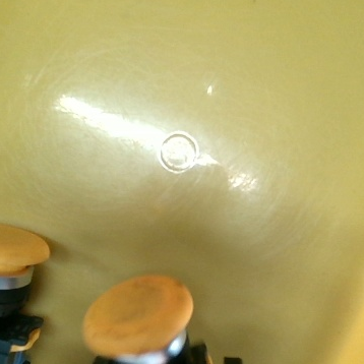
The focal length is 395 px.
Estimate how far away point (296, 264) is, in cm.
18.5
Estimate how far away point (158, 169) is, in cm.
17.5
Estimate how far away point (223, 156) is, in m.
0.176
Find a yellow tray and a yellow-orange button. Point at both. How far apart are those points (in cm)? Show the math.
Yellow tray: at (275, 114), depth ≈ 17.5 cm
Yellow-orange button: at (140, 315), depth ≈ 13.8 cm
Difference across the image ≈ 9.9 cm
Depth difference = 17.5 − 13.8 = 3.7 cm
Straight-line distance = √(difference across the image² + depth difference²) = √(9.9² + 3.7²) = 10.6 cm
